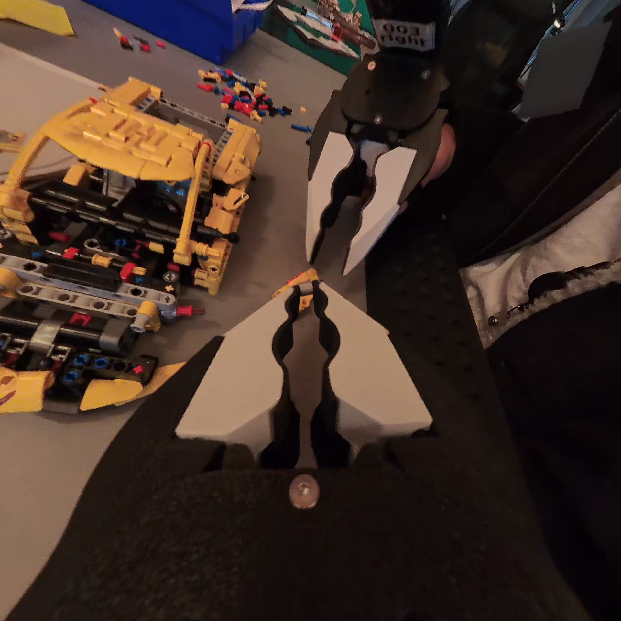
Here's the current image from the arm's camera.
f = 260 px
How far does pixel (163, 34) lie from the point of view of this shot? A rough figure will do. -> Pixel (163, 34) sits about 0.37 m away.
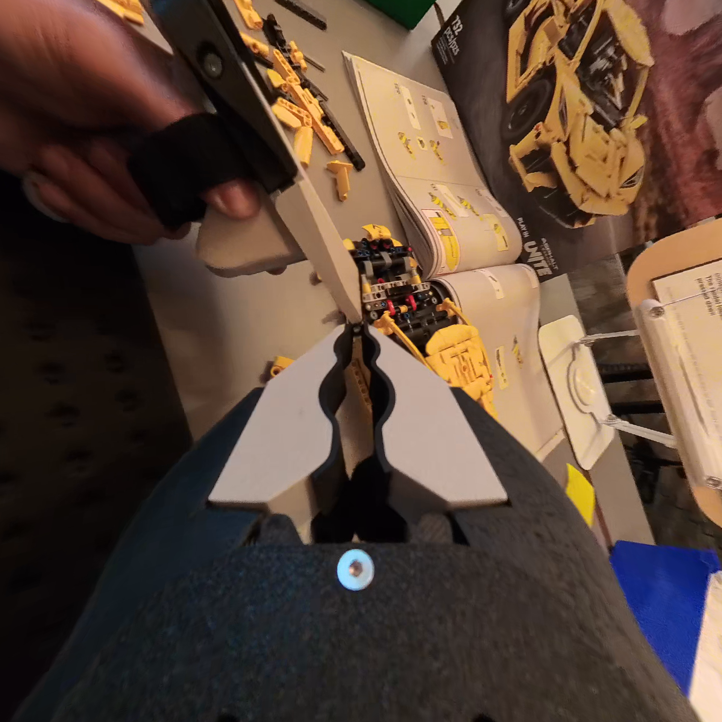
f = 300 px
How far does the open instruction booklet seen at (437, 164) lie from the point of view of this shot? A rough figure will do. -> The open instruction booklet seen at (437, 164) sits about 0.39 m away.
